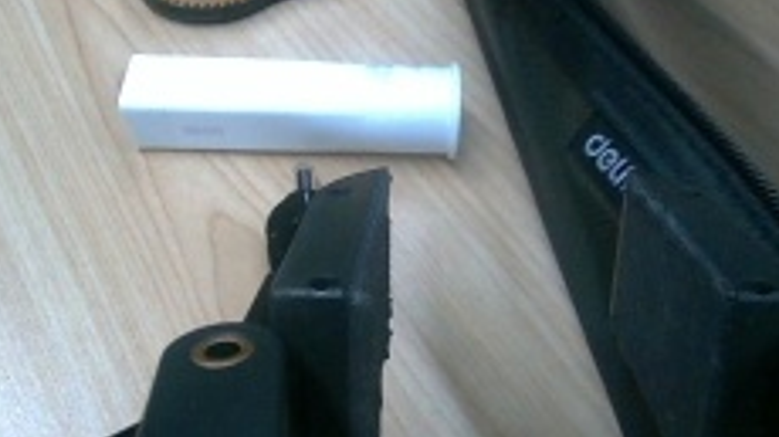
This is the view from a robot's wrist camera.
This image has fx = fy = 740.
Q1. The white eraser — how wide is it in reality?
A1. 25 millimeters

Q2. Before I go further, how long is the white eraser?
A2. 87 millimeters

